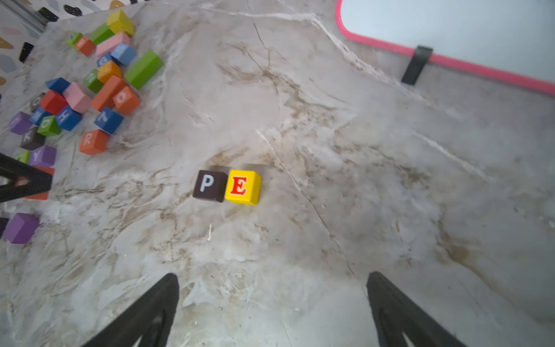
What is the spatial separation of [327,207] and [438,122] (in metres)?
0.126

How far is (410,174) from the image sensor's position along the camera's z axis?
0.173 meters

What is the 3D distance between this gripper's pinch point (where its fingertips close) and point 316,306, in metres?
0.091

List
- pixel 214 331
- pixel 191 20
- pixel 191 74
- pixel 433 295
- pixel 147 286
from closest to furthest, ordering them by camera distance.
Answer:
pixel 433 295
pixel 214 331
pixel 147 286
pixel 191 74
pixel 191 20

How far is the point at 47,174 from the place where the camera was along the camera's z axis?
0.182 metres

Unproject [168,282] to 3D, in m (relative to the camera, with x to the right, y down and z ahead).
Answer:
(-0.047, 0.046, 0.087)

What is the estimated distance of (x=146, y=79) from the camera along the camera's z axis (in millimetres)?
315

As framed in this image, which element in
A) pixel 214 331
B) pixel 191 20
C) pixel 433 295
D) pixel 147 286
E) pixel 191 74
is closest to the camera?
pixel 433 295

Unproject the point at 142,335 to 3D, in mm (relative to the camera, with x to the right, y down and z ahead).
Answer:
(-48, 56, 71)

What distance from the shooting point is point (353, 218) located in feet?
0.571

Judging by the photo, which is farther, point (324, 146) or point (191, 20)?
point (191, 20)

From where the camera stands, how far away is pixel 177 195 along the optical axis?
23.2 centimetres

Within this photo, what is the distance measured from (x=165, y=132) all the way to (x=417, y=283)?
1.035ft

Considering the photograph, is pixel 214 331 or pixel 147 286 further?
pixel 147 286

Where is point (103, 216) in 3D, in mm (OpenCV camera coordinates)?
(-220, 53, 252)

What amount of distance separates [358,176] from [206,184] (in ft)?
0.506

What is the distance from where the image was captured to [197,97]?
0.274 meters

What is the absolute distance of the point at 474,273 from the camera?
0.465 feet

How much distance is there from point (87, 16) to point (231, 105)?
0.501 metres

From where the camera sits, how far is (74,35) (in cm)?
39.4

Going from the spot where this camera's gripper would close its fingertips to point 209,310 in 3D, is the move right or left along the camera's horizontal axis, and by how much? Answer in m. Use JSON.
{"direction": "left", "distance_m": 0.060}

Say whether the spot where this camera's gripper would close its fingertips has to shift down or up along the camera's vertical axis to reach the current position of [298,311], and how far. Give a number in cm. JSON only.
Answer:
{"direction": "down", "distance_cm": 5.8}

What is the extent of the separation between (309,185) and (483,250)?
0.447 feet

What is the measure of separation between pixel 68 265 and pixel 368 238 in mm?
350

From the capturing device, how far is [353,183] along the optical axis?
0.183 m

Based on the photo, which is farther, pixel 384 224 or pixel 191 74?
pixel 191 74

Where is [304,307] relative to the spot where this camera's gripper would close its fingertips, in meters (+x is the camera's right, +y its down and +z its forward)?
(0.025, 0.054, 0.068)
